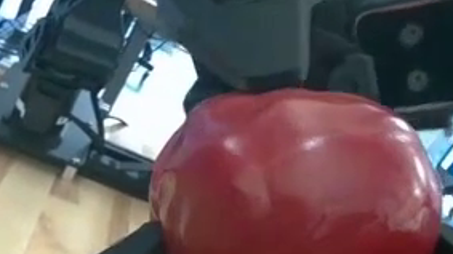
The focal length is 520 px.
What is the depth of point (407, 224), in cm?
9.2
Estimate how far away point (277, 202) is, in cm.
8.9
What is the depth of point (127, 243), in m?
0.092
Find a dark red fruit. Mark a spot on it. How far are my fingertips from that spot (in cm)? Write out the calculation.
Where the fingertips would meet: at (304, 245), depth ≈ 11.0 cm
Dark red fruit: at (296, 190), depth ≈ 8.9 cm
Forward = object depth - fingertip depth = 8.9 - 11.0 = -2.1 cm
Right of the fingertips ≈ -0.3 cm
Down from the fingertips ≈ -1.3 cm
Distance = sqrt(forward^2 + right^2 + down^2) = sqrt((-2.1)^2 + (-0.3)^2 + (-1.3)^2) = 2.5 cm
